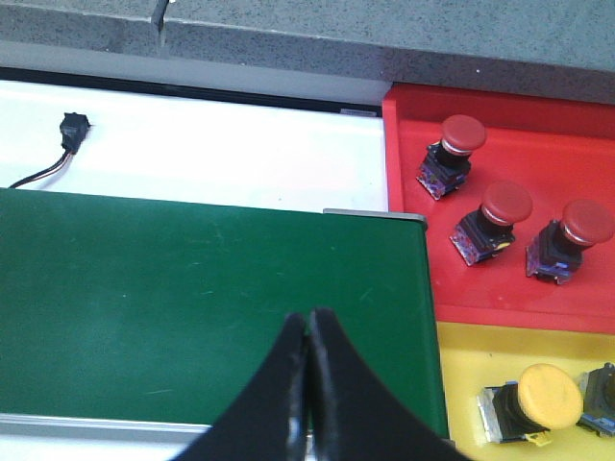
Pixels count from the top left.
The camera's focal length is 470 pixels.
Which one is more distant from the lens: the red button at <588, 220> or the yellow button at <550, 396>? red button
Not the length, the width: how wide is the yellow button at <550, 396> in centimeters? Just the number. 3.7
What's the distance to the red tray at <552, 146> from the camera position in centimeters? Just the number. 49.9
